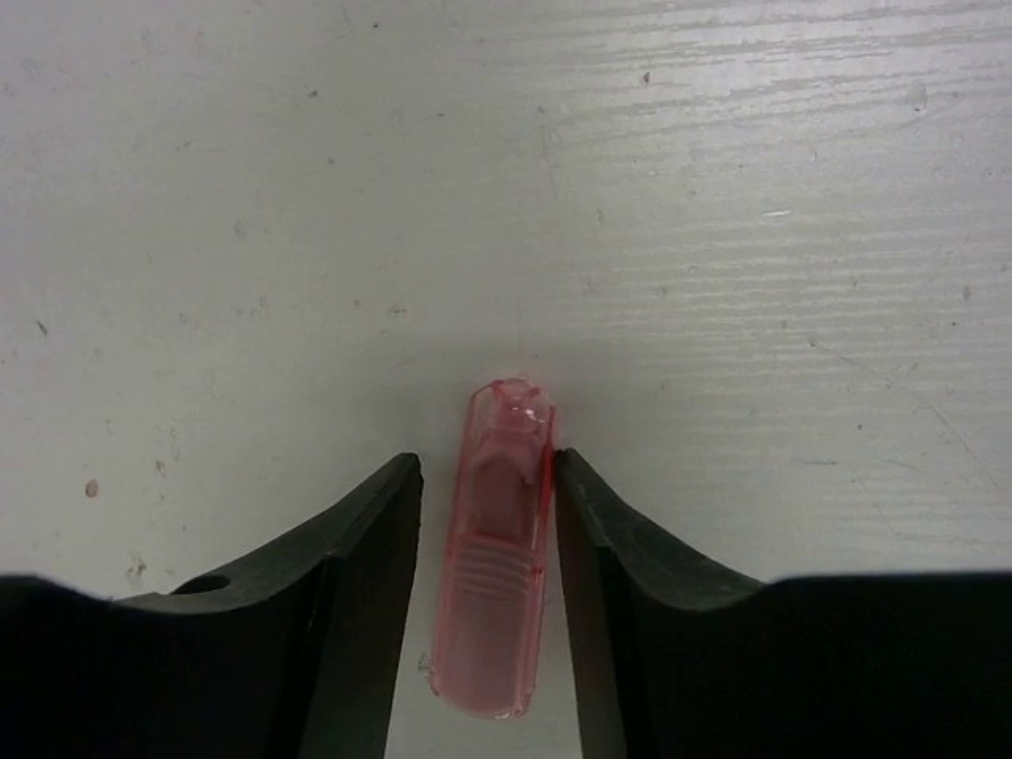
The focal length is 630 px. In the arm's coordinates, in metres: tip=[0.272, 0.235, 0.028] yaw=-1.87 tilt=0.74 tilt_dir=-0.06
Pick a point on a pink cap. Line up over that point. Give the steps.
Pink cap: pixel (492, 570)
Where the gripper would land: (487, 464)
Error right in the picture ≈ 0.002 m
Error up in the picture ≈ -0.026 m
Picture right, in the arm's axes = (cos(yaw), sin(yaw)) = (cos(-1.87), sin(-1.87)) = (-0.295, -0.956)
Picture up, in the arm's axes = (-sin(yaw), cos(yaw)) = (0.956, -0.295)
Move = error right · picture right + error up · picture up = 0.002 · (-0.295, -0.956) + (-0.026) · (0.956, -0.295) = (-0.025, 0.006) m
Target = tip + move = (0.272, 0.235) + (-0.025, 0.006) = (0.247, 0.241) m
Distance to move = √((-0.025)² + 0.006²) = 0.026 m
Lined up before the move (within 0.02 m)? 0.026 ≥ 0.02, so no
